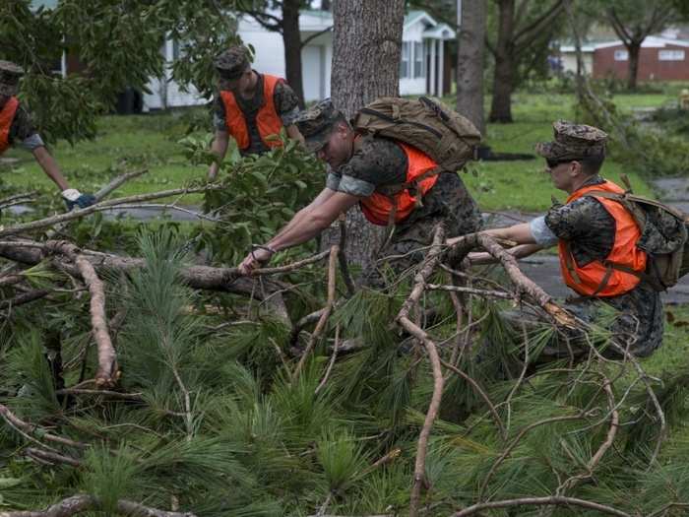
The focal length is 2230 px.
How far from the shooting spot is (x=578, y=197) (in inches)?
350

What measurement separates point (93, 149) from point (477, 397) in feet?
110

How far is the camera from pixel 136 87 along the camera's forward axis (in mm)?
18700

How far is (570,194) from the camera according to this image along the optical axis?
31.2 feet

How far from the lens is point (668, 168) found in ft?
108

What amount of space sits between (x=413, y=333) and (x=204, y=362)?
2.94 ft

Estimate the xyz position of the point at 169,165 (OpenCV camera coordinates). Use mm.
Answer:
(-2652, -1404, 33829)

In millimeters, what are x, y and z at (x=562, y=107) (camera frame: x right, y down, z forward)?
(7231, -4995, 73916)

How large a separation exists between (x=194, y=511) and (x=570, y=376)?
5.22 feet

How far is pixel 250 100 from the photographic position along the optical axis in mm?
14981

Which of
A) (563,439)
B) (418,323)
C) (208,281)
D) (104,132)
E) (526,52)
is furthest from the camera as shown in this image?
(526,52)

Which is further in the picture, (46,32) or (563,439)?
(46,32)

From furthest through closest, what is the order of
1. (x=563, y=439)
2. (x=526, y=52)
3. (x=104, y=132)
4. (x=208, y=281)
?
(x=526, y=52) → (x=104, y=132) → (x=208, y=281) → (x=563, y=439)

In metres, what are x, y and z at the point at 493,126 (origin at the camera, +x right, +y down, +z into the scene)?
(3.60, -3.18, 53.81)

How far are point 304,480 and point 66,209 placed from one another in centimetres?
778

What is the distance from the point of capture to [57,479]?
276 inches

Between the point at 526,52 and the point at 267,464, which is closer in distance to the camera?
the point at 267,464

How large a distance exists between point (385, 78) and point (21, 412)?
23.1 ft

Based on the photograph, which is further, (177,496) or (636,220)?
(636,220)

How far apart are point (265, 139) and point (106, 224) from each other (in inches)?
39.6

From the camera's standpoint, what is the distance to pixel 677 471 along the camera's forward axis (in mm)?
6553

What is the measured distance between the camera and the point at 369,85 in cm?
1415

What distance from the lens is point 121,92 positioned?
19674mm
